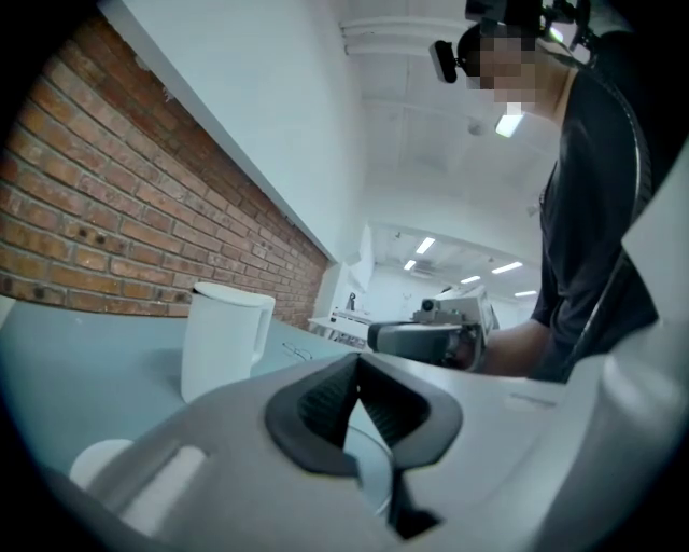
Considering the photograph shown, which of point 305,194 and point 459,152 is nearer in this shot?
point 305,194

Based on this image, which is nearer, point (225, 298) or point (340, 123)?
point (225, 298)

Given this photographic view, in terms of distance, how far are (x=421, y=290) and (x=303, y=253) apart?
4.749 meters

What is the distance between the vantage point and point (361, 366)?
98 mm

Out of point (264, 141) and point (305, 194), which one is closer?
point (264, 141)

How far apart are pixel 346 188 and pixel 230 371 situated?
174.7 cm

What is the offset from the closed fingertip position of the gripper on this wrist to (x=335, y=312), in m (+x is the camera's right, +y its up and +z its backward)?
(-0.149, -0.347, -1.472)

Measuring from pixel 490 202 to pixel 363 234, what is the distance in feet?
6.777

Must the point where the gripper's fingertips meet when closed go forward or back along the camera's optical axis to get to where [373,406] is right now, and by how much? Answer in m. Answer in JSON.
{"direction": "back", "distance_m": 0.026}

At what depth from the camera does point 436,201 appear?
6.651ft

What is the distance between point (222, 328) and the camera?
0.683ft

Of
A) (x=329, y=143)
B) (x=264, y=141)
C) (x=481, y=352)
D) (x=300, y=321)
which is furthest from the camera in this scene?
(x=300, y=321)

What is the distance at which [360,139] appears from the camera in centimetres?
159.5

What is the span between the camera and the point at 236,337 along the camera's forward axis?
228mm

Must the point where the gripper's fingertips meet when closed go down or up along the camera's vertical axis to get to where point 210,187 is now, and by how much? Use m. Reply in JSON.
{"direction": "up", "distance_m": 0.385}

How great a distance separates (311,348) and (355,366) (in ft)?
2.345

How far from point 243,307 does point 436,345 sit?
0.281 meters

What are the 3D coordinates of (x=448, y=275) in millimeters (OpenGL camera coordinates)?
(3260, -116, -4861)

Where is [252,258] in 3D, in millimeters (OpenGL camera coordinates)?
(-533, 76, -809)

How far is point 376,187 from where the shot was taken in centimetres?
221.5

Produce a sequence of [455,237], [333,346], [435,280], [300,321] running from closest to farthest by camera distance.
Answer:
[333,346] → [300,321] → [455,237] → [435,280]

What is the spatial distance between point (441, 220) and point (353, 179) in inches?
50.32

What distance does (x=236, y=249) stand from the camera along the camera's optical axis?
0.688 meters

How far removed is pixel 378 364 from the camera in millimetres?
89

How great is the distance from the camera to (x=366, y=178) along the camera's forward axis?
227.5cm

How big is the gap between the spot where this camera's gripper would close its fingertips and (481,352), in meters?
0.150

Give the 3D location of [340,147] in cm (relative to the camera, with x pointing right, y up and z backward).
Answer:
(-7.6, 108.3, -120.0)
